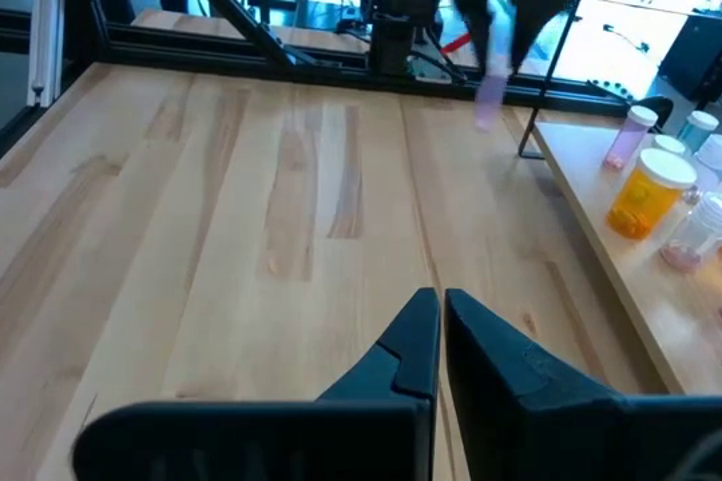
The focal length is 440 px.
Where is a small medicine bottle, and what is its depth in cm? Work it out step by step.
Position in the image: (661, 178)
Endpoints: (614, 229), (676, 156)
Size in pixels = sqrt((676 - 614)^2 + (229 - 156)^2) = 96 px
Physical size: about 7.5 cm
Distance = focal length * physical size / size in pixels = 440 * 7.5 / 96 = 34.4 cm
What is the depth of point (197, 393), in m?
0.27
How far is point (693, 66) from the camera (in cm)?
307.3
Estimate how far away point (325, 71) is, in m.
0.56
